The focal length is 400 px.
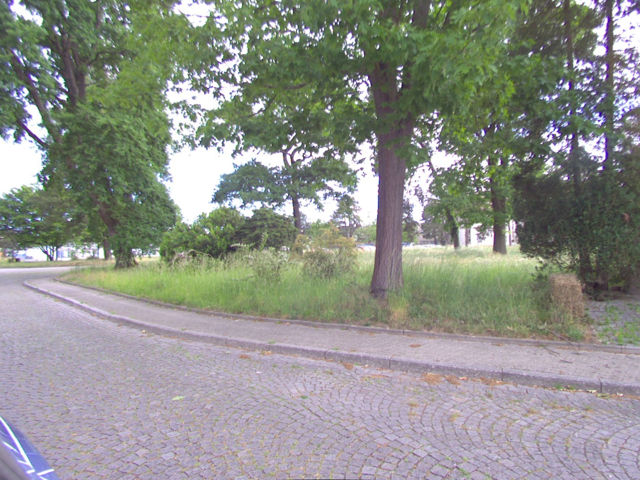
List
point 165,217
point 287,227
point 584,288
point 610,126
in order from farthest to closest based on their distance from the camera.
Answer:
point 165,217 → point 287,227 → point 610,126 → point 584,288

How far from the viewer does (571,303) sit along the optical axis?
6341 millimetres

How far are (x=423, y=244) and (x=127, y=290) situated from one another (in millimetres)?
9922

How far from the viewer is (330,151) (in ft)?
28.6

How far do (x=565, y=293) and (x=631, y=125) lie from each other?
17.0 feet

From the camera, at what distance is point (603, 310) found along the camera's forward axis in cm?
796

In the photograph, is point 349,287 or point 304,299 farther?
point 349,287

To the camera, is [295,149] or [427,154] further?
[295,149]

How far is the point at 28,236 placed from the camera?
186 feet

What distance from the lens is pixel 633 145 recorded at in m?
9.30

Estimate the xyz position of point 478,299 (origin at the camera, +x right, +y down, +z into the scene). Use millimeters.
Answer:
(3274, 1190, 8188)

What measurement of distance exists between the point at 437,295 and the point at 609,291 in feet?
16.2

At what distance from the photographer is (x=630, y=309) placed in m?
7.83

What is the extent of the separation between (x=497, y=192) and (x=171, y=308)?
1167 inches

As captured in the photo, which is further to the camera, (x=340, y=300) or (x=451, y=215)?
(x=451, y=215)

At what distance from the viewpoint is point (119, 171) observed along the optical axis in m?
22.6

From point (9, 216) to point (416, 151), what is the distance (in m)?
66.1

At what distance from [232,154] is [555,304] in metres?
6.52

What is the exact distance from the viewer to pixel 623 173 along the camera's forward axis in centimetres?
878

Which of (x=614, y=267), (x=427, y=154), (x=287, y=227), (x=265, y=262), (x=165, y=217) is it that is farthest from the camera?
(x=165, y=217)

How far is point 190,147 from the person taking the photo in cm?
675

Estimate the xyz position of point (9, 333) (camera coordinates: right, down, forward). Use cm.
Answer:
(-604, 175, 791)

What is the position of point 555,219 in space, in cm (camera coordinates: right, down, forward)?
(562, -48, 939)
